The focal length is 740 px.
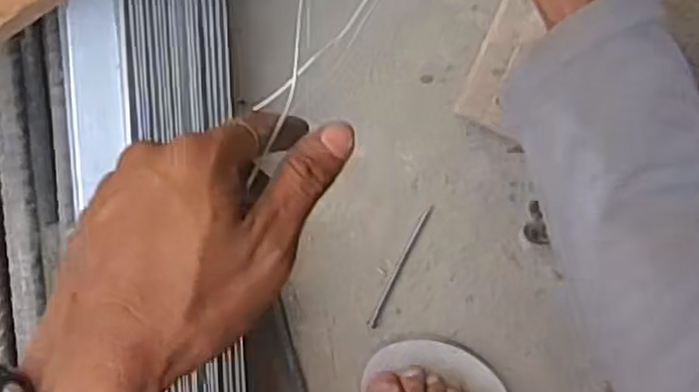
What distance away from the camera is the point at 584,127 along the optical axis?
0.355 m

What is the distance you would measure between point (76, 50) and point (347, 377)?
0.304 m

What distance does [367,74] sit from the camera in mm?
543

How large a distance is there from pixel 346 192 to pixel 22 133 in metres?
0.227

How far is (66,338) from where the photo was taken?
0.248 metres

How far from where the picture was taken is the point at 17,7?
0.400 m

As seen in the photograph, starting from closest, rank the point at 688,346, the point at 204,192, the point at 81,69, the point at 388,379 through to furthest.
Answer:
the point at 204,192 < the point at 688,346 < the point at 81,69 < the point at 388,379

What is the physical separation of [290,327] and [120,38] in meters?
0.239

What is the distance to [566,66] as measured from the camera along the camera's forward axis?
35.4 centimetres

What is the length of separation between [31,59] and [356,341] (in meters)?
0.309

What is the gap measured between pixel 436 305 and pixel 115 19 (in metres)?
0.308

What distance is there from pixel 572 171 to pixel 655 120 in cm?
4.6

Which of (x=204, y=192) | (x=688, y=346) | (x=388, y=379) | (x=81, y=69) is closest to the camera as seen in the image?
(x=204, y=192)

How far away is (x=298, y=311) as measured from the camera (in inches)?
21.81

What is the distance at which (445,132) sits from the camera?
554 millimetres

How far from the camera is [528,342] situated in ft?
1.919

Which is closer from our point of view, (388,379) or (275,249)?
(275,249)

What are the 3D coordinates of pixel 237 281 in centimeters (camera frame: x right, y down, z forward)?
(-4.0, 3.0, 26.2)

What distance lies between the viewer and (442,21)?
0.543 metres

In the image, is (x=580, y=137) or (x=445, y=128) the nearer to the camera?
(x=580, y=137)

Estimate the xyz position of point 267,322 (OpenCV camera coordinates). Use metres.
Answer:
(-0.061, 0.094, 0.550)

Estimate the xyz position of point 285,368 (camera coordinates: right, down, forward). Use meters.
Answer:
(-0.048, 0.130, 0.556)
